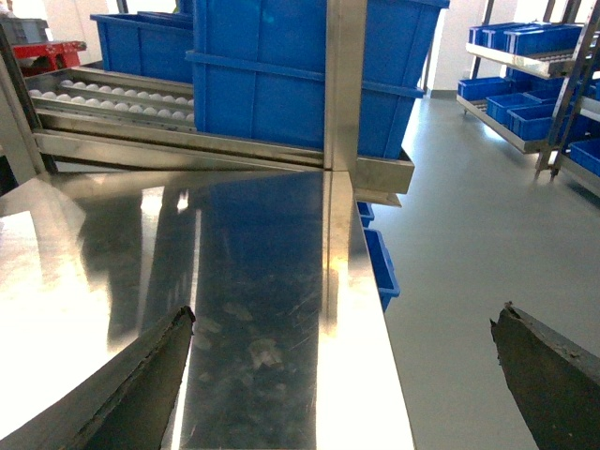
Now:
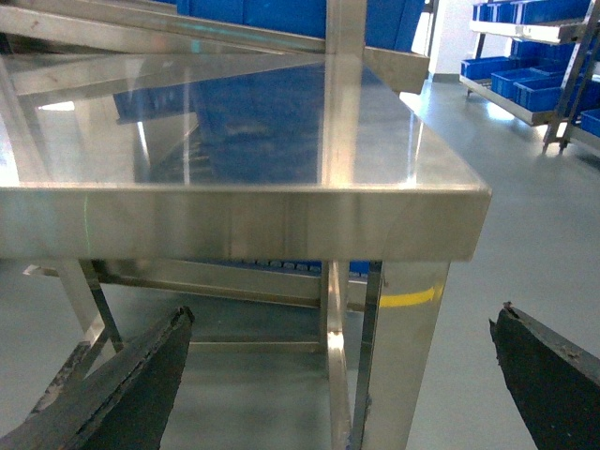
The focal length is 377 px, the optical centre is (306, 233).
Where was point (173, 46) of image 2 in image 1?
[193, 162]
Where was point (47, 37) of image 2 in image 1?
[87, 158]
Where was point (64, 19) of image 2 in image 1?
[100, 143]
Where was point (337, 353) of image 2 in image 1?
hidden
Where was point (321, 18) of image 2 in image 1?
[320, 130]
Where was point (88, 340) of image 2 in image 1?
hidden
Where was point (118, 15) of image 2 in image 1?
[145, 134]
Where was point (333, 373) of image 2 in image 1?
hidden
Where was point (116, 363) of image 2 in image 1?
on the gripper
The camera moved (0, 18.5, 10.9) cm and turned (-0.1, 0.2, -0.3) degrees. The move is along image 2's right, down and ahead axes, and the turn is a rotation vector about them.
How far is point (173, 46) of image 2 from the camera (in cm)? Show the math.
Match in image 1: (193, 162)
Lens distortion: small
Without the rotation = (193, 162) rotated by (0.1, -0.2, 0.3) degrees = (192, 161)
Parallax in y = 161 - 46 = 115 px
Pixels from centre = 161 - 233 = -72 px
Depth = (focal length * move down - pixels from centre * move ahead) / parallax = (377 * 18.5 - (-72) * 10.9) / 115 = (6974.5 - (-784.8)) / 115 = 7759.3 / 115 = 67.5 cm
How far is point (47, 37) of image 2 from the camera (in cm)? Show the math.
Match in image 1: (87, 158)
Lens distortion: small
Without the rotation = (87, 158) rotated by (0.1, -0.2, 0.3) degrees = (86, 156)
Parallax in y = 156 - 37 = 119 px
Pixels from centre = 156 - 233 = -77 px
Depth = (focal length * move down - pixels from centre * move ahead) / parallax = (377 * 18.5 - (-77) * 10.9) / 119 = (6974.5 - (-839.3)) / 119 = 7813.8 / 119 = 65.7 cm
